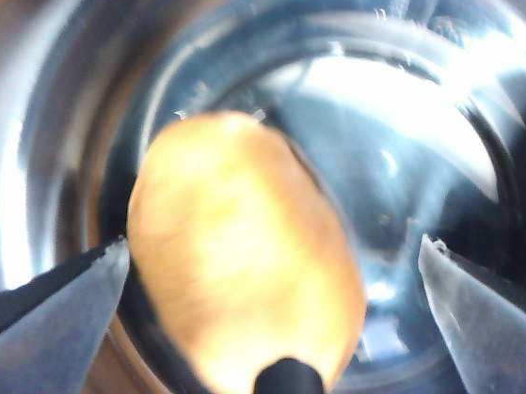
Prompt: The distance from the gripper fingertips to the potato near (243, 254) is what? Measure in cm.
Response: Around 3.6 centimeters, I'd say.

